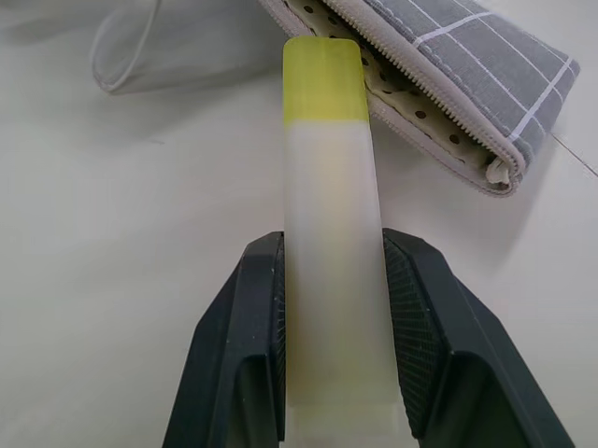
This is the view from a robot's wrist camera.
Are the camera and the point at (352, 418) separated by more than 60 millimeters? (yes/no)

Yes.

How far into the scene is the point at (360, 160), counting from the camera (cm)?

9.6 centimeters.

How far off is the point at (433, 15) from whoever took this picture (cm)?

11.4 centimeters.

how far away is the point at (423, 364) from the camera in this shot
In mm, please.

63 millimeters.

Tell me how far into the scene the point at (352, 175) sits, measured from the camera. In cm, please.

9.5 centimeters.

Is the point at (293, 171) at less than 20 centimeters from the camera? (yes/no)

Yes.

